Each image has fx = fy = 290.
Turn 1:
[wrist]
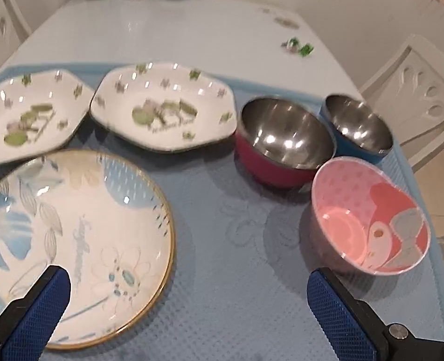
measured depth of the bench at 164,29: 57.5 centimeters
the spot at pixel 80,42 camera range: 49.3 centimeters
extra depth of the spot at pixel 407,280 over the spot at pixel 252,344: 6.9 centimeters
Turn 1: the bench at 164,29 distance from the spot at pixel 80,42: 18.9 centimeters
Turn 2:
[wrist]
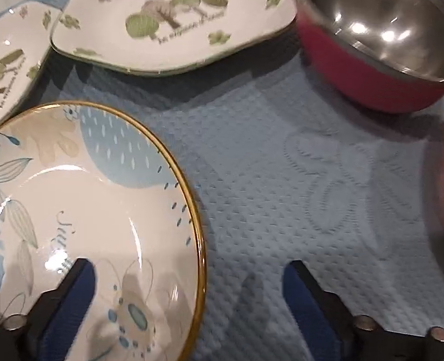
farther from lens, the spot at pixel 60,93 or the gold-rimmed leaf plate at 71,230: the spot at pixel 60,93
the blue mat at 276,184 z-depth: 15.8 centimeters
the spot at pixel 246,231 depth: 15.1 centimeters
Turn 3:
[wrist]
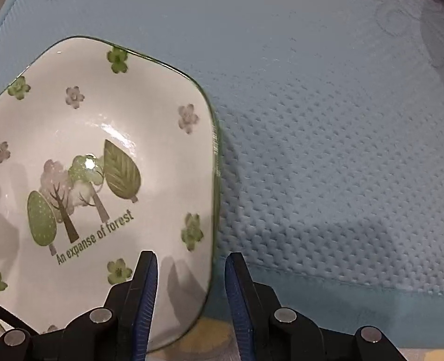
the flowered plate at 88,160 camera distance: 14.5 centimeters
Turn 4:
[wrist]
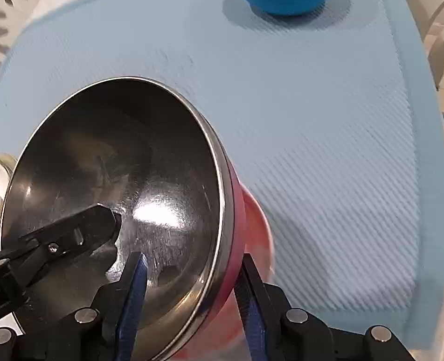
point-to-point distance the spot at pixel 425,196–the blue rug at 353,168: 7.1 centimeters
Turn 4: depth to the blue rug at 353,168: 22.4 centimeters
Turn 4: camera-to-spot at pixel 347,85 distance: 24.5 centimeters
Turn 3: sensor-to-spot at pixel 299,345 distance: 6.4 centimeters
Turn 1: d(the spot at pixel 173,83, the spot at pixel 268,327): 34.4 centimeters
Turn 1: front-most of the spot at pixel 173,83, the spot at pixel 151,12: the spot at pixel 173,83
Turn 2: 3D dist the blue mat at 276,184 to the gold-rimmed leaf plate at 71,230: 12.2 centimeters
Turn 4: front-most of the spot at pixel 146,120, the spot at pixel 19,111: the spot at pixel 146,120
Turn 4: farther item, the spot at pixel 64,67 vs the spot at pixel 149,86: the spot at pixel 64,67
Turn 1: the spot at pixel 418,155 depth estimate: 63.2 centimeters
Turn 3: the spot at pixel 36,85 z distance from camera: 13.4 centimeters
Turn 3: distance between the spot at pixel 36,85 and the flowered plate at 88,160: 5.7 centimeters
